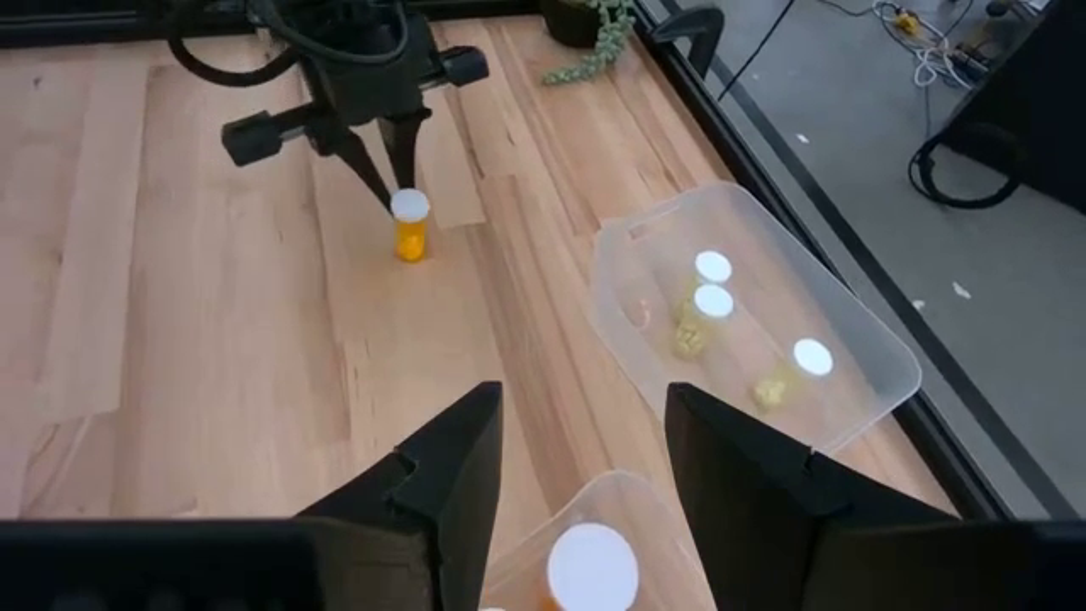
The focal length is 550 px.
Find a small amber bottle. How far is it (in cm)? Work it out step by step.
Position in the image: (409, 197)
Opposite edges: (409, 189), (409, 262)
Size in the image = 262 - 189 = 73 px
Real size ≈ 5.9 cm
Distance = focal length × real size / size in the image = 550 × 5.9 / 73 = 44.5 cm
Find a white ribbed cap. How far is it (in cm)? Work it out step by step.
Position in the image: (811, 355)
Opposite edges: (797, 342), (827, 372)
Size in the image = √((827 - 797)² + (372 - 342)²) = 42 px
Real size ≈ 2.6 cm
Distance = focal length × real size / size in the image = 550 × 2.6 / 42 = 34.0 cm
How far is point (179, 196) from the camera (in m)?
0.452
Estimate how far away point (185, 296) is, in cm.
40.1
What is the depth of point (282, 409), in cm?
36.4
